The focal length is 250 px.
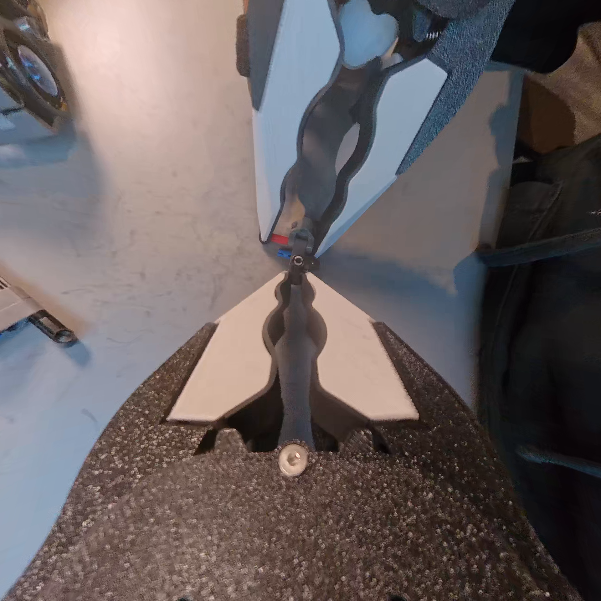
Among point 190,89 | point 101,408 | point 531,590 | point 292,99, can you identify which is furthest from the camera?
point 190,89

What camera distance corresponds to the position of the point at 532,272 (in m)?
0.170

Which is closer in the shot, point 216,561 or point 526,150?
point 216,561

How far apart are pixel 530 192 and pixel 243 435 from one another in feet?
0.826

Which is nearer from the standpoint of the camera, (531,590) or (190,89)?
(531,590)

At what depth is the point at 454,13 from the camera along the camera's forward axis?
91mm

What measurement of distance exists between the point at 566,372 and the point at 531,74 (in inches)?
16.19

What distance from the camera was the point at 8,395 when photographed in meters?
0.116

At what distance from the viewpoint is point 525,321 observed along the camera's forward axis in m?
0.168

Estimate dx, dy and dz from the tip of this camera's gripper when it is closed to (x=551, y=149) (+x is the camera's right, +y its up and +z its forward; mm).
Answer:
(350, 196, 199)

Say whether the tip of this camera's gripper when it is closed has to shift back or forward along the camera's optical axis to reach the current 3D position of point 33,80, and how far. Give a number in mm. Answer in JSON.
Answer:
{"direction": "back", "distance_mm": 50}

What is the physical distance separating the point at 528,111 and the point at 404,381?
17.92 inches

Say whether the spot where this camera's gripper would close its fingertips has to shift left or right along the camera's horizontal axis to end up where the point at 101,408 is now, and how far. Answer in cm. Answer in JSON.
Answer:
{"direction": "left", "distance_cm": 10.0}

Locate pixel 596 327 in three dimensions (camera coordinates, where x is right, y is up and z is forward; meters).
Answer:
(0.168, -0.015, 0.143)

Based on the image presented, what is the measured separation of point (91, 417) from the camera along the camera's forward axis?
4.93 inches

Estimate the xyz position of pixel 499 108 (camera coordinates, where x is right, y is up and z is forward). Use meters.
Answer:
(0.179, 0.173, 0.227)

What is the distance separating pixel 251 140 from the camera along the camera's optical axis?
6.30 inches

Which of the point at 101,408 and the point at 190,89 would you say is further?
the point at 190,89

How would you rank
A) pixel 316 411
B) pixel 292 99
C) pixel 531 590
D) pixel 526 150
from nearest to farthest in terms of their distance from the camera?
pixel 531 590, pixel 316 411, pixel 292 99, pixel 526 150

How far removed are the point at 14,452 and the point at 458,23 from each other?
25.9cm

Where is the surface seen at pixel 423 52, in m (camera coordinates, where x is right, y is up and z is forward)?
(0.050, 0.101, 0.103)

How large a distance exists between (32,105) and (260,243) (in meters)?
0.112

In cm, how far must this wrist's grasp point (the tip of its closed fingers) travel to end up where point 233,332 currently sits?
7.1

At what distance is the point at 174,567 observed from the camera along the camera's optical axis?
39mm

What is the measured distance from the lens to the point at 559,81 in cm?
151.8

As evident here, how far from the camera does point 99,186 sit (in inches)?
5.26

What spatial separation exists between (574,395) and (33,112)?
0.990 feet
